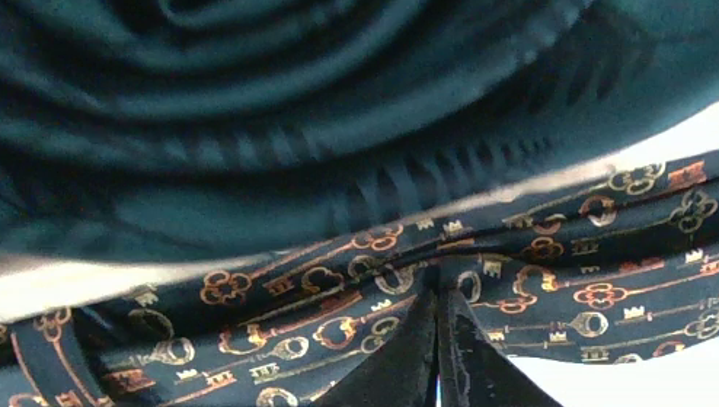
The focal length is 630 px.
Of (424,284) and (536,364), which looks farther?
(536,364)

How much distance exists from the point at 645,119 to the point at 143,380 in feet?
0.436

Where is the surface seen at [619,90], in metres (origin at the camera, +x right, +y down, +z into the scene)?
(0.029, -0.012, 0.067)

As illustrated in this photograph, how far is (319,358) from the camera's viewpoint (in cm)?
15.6

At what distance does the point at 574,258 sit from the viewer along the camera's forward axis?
0.149 metres

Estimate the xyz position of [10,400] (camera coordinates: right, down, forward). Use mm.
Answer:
(-81, 46, 157)

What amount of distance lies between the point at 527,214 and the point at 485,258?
0.046 feet

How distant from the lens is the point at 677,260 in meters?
0.145

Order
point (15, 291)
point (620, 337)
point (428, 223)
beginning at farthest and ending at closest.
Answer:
point (620, 337) > point (428, 223) > point (15, 291)

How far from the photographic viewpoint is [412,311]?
124mm

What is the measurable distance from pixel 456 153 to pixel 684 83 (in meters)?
0.026

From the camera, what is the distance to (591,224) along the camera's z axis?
0.143 meters

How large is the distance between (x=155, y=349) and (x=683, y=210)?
0.423ft

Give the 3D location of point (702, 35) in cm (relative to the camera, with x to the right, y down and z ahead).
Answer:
(3.7, -1.8, 6.4)

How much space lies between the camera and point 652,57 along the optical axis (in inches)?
2.58

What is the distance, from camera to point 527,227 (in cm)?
14.3

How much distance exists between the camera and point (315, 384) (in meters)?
0.162

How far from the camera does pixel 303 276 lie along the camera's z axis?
0.147m

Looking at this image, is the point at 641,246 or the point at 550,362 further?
the point at 550,362

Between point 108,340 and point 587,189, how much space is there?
0.115m

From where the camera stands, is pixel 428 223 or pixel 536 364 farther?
pixel 536 364

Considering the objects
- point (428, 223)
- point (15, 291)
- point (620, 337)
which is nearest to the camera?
point (15, 291)
